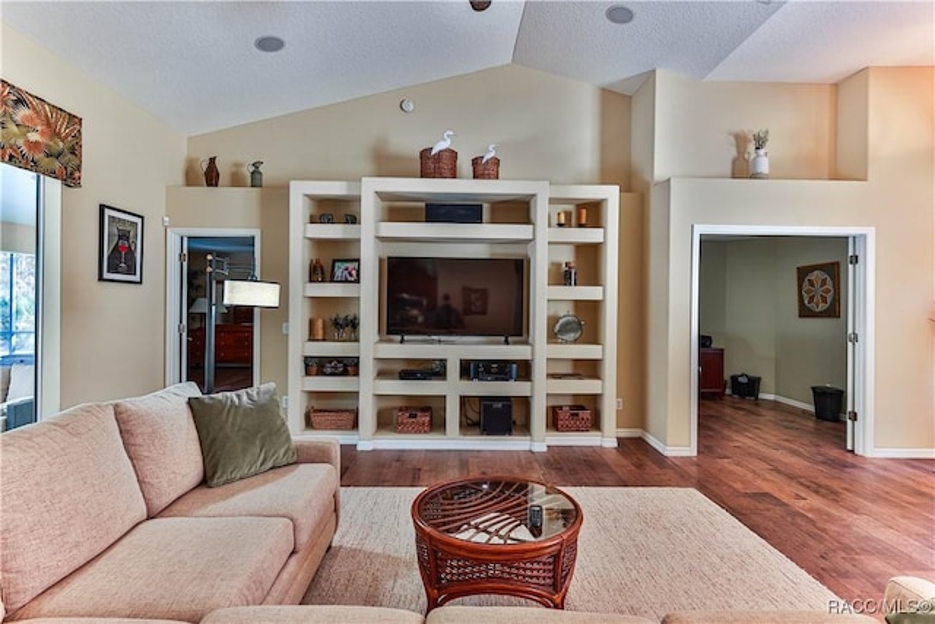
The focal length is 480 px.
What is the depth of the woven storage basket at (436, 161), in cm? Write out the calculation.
Endpoints: (419, 163), (457, 163)
Actual size ≈ 35.5 cm
Size in pixels = 457 - 419 = 38 px
Distance from the camera = focal length × actual size / size in pixels = 480 × 35.5 / 38 = 448.4 cm
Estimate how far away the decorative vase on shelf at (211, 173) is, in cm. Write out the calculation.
Endpoints: (209, 157), (214, 187)
Actual size ≈ 30.6 cm
Size in pixels = √((214 - 209)² + (187 - 157)²) = 30 px
Distance from the camera = focal length × actual size / size in pixels = 480 × 30.6 / 30 = 489.6 cm
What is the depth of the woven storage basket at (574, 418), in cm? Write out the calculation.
Endpoints: (551, 418), (592, 418)
Actual size ≈ 39.6 cm
Size in pixels = 592 - 551 = 41 px
Distance from the camera = focal length × actual size / size in pixels = 480 × 39.6 / 41 = 463.6 cm
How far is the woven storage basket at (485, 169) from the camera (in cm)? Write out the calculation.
Endpoints: (471, 166), (500, 166)
Actual size ≈ 26.9 cm
Size in pixels = 500 - 471 = 29 px
Distance from the camera = focal length × actual size / size in pixels = 480 × 26.9 / 29 = 445.2 cm
